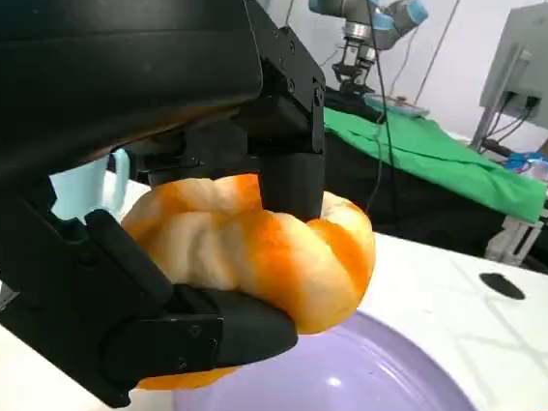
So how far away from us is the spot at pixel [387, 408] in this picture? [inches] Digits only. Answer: 10.4
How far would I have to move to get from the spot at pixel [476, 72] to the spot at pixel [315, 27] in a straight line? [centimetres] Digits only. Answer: 84.7
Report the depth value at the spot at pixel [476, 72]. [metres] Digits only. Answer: 1.897
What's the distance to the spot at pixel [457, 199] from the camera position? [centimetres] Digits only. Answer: 75.2
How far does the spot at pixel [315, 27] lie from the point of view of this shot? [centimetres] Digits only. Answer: 198.4
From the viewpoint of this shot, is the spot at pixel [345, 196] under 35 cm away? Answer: no
